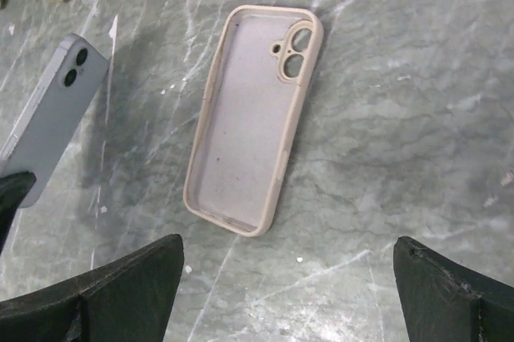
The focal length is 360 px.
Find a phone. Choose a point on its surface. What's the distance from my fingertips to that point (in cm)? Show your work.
Where the fingertips would meet: at (288, 243), depth ≈ 14.9 cm
Phone: at (73, 75), depth ≈ 27.5 cm
Forward = object depth - fingertip depth = 27.5 - 14.9 = 12.6 cm
Right of the fingertips ≈ -17.0 cm
Down from the fingertips ≈ -11.3 cm
Distance = sqrt(forward^2 + right^2 + down^2) = sqrt(12.6^2 + (-17.0)^2 + (-11.3)^2) = 24.0 cm
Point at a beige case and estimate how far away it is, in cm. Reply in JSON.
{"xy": [255, 91], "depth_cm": 25.0}
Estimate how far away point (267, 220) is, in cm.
24.0
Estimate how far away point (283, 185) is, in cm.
24.4
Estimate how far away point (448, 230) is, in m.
0.197
